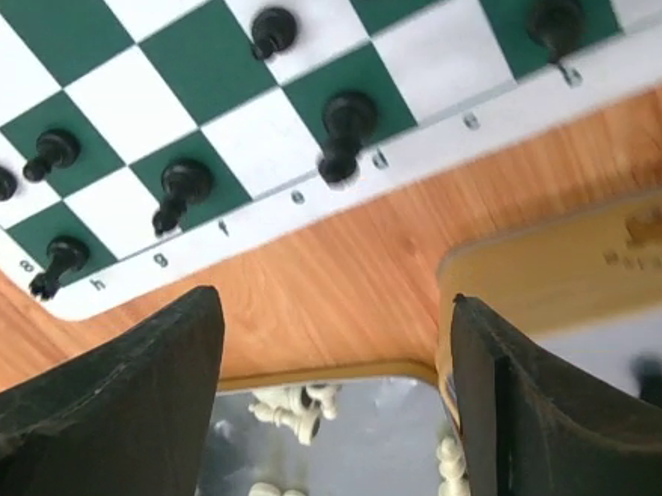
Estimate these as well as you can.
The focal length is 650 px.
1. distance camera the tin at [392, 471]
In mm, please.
365 mm
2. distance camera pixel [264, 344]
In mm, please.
318 mm
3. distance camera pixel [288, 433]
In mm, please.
355 mm
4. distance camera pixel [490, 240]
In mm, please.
260 mm
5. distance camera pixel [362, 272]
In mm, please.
281 mm
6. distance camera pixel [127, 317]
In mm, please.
319 mm
